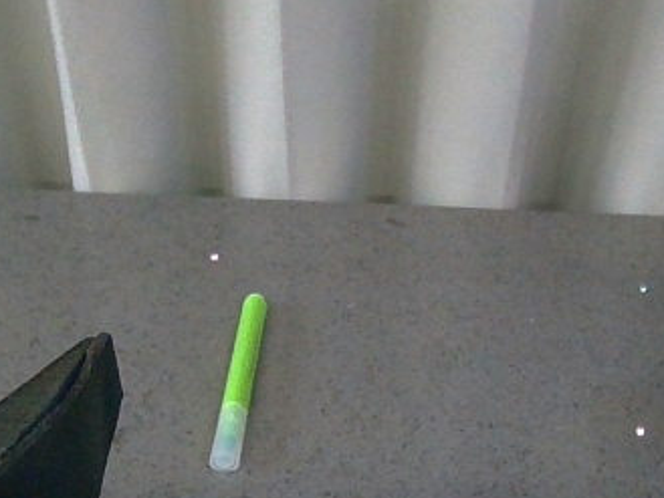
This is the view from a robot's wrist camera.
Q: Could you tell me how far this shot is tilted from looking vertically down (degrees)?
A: 54
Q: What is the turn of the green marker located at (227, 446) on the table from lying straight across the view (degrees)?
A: 87
